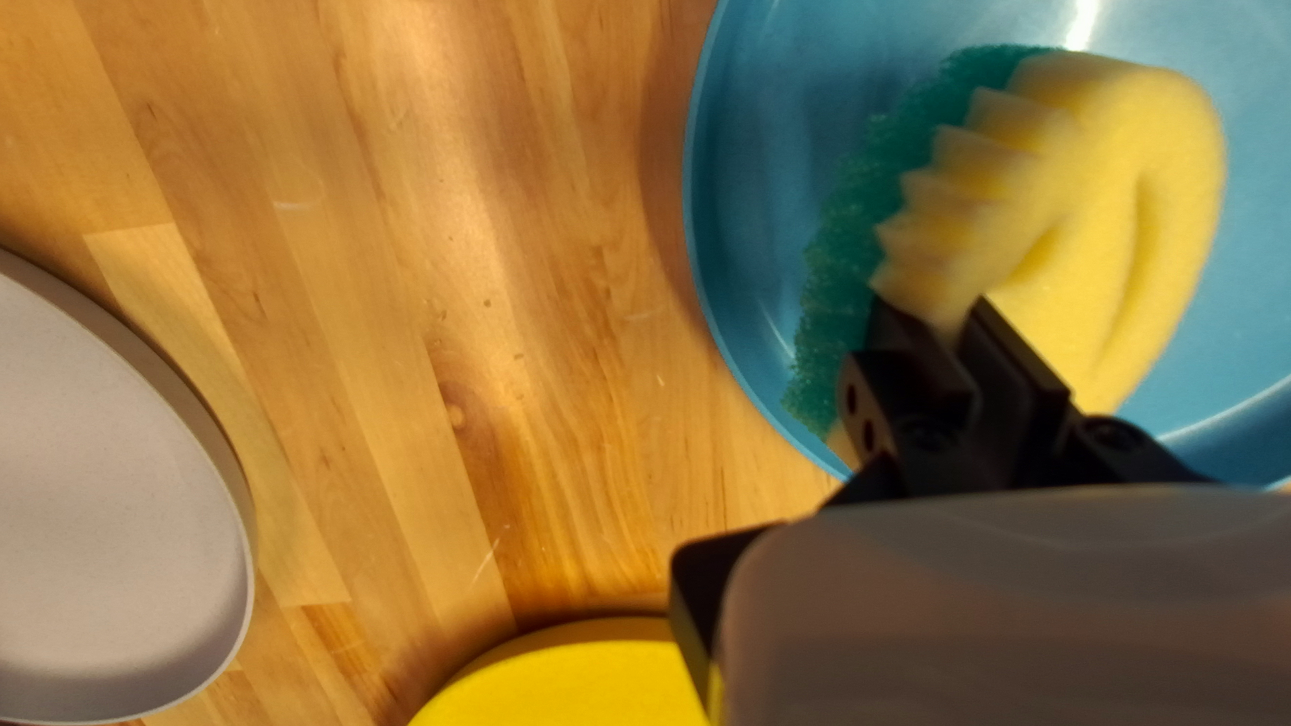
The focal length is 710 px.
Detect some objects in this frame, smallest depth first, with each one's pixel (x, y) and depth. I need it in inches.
blue plate: [785, 90]; 8.2 in
gray plate: [126, 519]; 11.8 in
yellow plate: [616, 671]; 12.9 in

